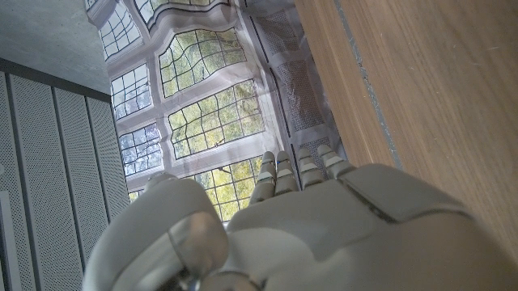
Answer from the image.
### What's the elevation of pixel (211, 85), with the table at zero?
344 mm

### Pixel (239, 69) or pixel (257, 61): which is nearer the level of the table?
Pixel (257, 61)

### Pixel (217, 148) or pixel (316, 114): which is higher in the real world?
Pixel (217, 148)

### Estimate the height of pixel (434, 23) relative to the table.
0 mm

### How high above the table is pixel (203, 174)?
458 mm

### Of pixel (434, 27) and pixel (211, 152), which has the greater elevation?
Pixel (211, 152)

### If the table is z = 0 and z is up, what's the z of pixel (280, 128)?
169 mm

